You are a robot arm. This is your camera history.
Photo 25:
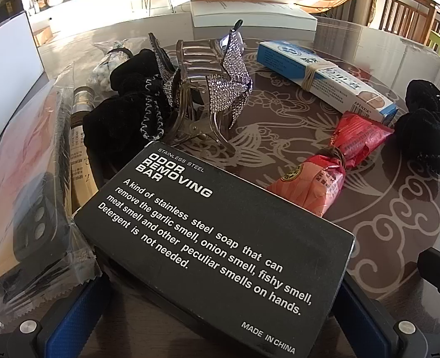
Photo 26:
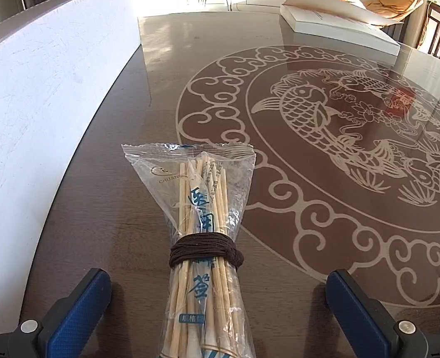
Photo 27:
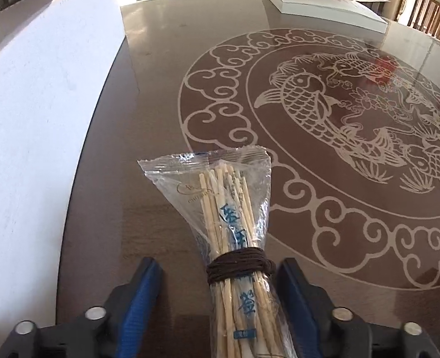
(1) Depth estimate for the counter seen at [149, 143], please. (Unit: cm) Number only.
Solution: 17.7
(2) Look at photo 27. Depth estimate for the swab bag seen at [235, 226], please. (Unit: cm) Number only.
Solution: 11.1
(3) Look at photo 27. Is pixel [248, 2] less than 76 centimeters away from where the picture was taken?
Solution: Yep.
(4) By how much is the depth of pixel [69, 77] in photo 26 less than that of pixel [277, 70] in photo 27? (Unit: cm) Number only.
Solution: 7.6
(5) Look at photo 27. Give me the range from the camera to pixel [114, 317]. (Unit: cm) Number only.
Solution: 7.2
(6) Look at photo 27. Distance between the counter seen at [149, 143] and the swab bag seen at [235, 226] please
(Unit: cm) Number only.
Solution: 9.9
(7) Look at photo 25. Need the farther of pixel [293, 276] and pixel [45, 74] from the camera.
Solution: pixel [45, 74]
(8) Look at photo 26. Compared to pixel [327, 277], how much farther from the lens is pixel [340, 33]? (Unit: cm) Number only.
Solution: 24.6
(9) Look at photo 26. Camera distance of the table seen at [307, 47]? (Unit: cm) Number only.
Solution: 31.5
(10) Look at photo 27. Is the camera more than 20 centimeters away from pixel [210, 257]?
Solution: Nope.
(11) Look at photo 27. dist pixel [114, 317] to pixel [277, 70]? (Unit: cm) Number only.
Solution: 24.0
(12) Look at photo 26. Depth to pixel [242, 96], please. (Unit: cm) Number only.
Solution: 21.7
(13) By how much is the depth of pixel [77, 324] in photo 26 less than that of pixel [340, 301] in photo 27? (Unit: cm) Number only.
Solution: 4.6
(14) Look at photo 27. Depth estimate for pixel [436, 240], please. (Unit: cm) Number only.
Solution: 13.1
